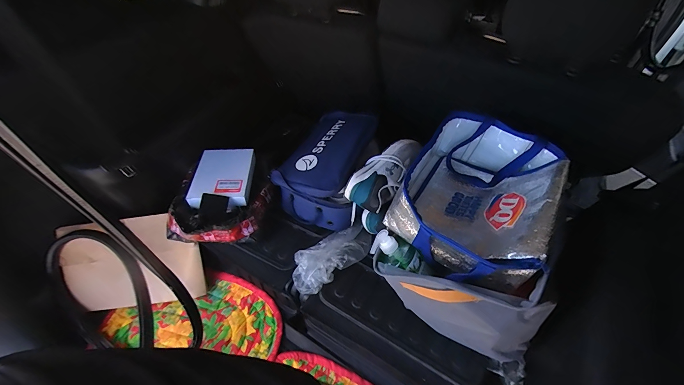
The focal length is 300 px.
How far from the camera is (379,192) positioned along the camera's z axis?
0.745 meters

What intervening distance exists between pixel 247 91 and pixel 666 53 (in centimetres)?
186.1

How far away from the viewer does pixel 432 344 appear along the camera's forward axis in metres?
0.645

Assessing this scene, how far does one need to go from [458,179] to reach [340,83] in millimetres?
995

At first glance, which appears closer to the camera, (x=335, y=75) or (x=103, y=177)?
(x=103, y=177)

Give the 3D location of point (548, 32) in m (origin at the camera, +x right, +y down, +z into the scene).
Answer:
(0.497, -0.385, 0.718)

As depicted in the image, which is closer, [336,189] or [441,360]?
[441,360]

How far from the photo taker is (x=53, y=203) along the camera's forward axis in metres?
0.724

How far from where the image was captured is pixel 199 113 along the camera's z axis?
3.105 ft

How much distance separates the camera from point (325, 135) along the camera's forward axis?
908 mm

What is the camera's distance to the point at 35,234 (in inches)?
30.78

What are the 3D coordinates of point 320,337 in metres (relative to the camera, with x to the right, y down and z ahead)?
(-0.059, 0.407, 0.837)

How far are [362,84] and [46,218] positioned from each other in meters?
1.350

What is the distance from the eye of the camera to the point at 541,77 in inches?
30.62

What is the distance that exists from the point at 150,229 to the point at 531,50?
117.3cm

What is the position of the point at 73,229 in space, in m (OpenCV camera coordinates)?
(-0.744, 0.103, 0.828)

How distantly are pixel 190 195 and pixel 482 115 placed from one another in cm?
81.6

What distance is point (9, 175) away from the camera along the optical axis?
600 mm

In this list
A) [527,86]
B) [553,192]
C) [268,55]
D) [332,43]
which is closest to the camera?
[553,192]

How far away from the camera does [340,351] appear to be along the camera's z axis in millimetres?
802

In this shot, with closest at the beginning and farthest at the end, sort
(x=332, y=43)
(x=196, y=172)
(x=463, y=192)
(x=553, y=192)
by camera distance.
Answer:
(x=553, y=192) → (x=463, y=192) → (x=196, y=172) → (x=332, y=43)

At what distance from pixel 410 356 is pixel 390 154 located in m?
0.494

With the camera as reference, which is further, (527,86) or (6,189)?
(527,86)
